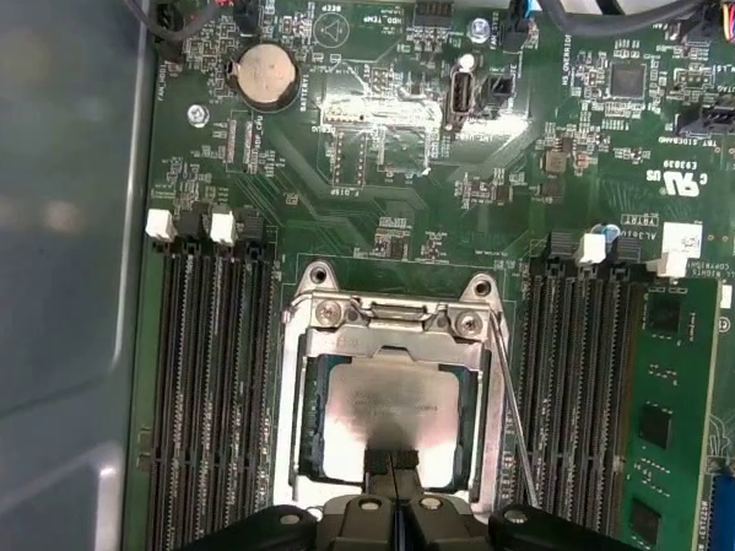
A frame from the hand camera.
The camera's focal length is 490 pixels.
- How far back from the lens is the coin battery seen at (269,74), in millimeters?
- 163 millimeters
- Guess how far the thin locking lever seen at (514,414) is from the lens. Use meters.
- 0.163 meters
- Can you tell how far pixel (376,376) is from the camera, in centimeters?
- 15.9 centimeters
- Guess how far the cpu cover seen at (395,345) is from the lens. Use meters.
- 0.159 meters
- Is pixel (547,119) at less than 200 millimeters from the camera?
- yes
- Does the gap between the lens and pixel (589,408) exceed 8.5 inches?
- no
